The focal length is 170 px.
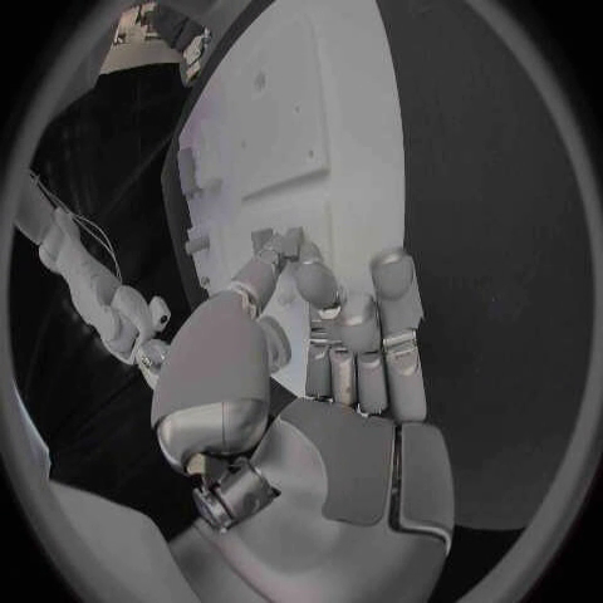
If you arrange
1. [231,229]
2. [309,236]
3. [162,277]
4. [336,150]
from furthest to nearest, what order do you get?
[162,277] → [231,229] → [309,236] → [336,150]

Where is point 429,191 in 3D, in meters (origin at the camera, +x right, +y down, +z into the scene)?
(0.073, -0.052, 0.077)

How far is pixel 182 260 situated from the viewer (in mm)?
465

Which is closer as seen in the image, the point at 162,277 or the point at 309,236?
the point at 309,236

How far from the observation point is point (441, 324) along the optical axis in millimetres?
96

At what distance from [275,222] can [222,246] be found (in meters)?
0.119

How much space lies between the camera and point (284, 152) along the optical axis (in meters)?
0.115

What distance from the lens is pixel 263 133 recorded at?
12.0 cm

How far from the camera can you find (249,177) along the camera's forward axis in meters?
0.147

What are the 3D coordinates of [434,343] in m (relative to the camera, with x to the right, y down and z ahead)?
(0.097, 0.025, 0.104)

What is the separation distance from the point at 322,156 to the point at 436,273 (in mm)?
97

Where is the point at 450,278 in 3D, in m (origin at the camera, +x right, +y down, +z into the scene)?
(0.092, -0.012, 0.084)

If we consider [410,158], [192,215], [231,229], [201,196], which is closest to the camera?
[410,158]

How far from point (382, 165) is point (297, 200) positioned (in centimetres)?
7.1

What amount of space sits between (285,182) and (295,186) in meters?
0.012

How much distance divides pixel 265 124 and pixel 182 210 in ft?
1.162

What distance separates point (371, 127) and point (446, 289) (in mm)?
96

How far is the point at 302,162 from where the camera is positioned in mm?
109

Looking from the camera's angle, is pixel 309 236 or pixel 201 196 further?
pixel 201 196

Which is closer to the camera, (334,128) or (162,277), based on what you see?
(334,128)

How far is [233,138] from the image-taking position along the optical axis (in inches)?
5.72

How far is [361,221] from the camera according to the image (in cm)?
10.8

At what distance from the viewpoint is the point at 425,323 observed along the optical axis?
105mm
